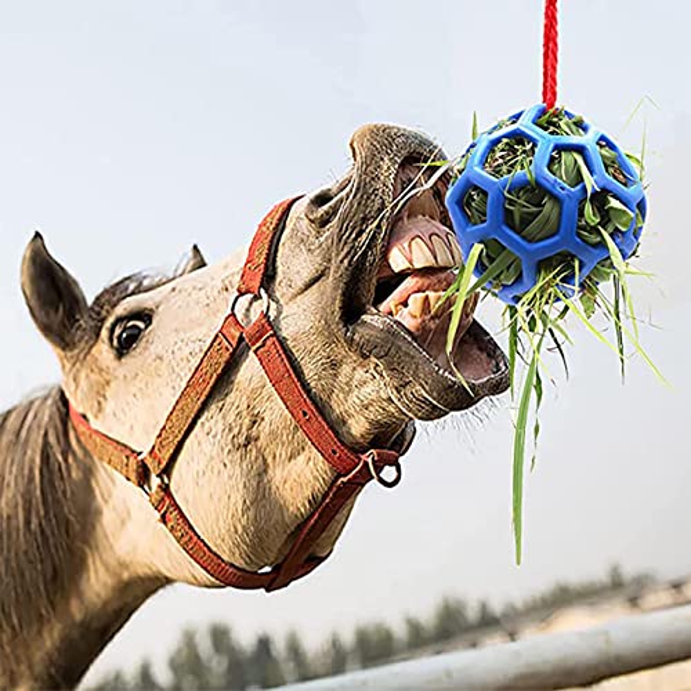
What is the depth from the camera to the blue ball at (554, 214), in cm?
76.8
